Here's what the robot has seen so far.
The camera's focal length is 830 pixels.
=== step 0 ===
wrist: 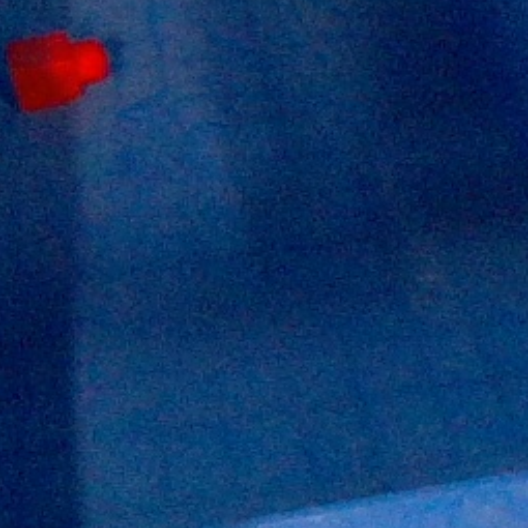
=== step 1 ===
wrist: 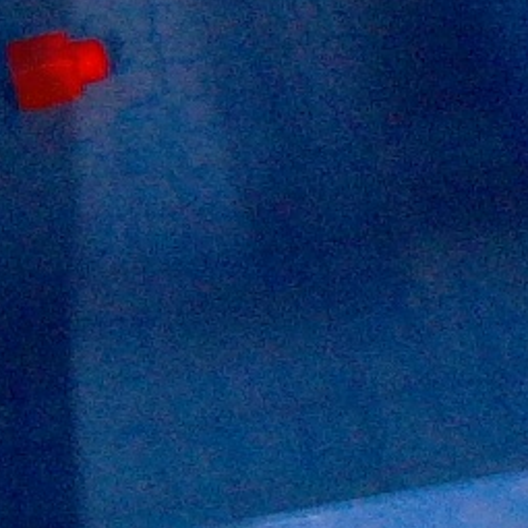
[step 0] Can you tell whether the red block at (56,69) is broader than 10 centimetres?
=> No
